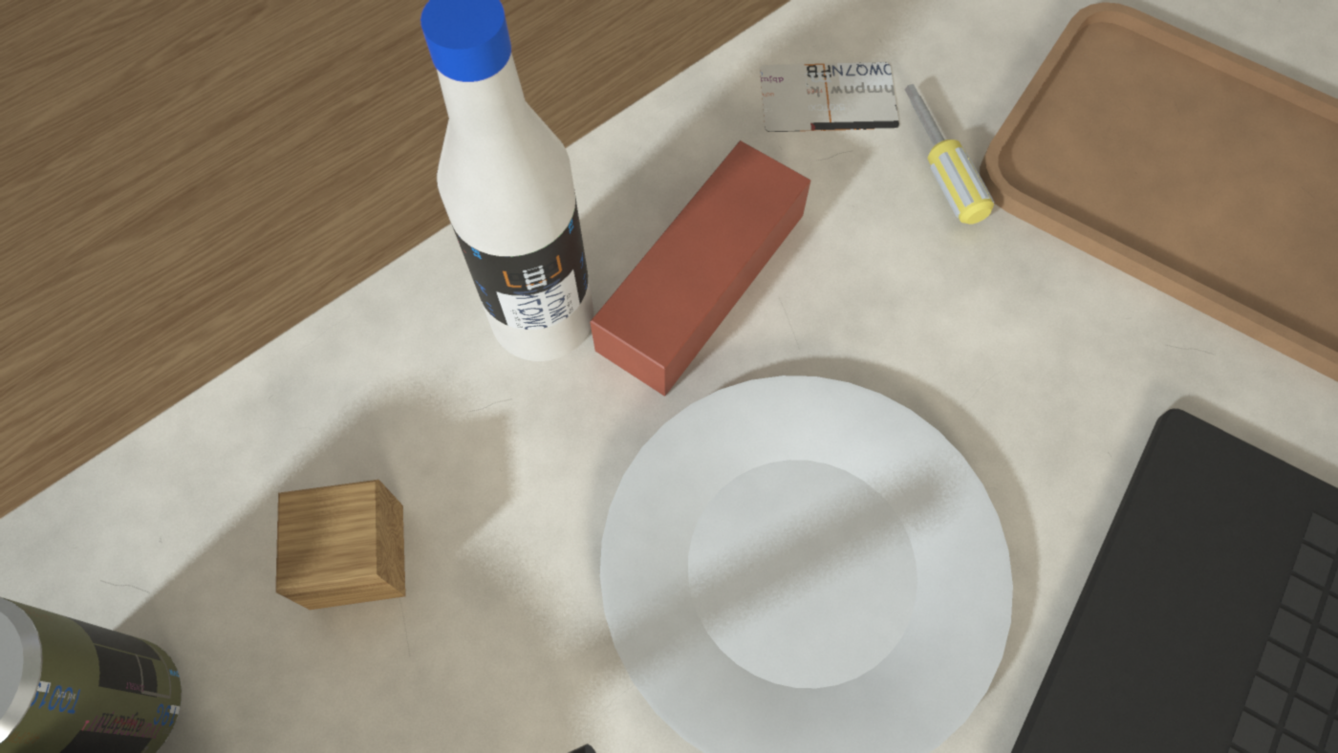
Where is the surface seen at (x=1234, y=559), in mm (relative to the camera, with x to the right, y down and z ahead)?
(287, 93, 482)

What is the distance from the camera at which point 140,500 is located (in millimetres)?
509

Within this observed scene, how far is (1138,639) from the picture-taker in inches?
18.37

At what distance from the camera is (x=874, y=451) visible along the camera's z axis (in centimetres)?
50.8

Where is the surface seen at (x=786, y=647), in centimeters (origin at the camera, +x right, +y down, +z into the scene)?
(5.8, 13.5, 47.3)

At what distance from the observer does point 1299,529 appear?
19.23 inches

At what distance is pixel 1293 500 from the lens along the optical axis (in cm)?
49.5

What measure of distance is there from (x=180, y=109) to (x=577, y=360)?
4.128 feet

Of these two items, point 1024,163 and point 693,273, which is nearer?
point 693,273

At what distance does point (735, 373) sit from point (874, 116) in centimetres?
20.3

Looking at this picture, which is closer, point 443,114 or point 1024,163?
point 1024,163

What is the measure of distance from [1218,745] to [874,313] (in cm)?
27.3

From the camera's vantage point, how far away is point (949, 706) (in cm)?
45.1

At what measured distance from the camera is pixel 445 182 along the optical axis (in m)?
0.412

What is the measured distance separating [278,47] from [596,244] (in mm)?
1222

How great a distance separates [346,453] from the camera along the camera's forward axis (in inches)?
20.44
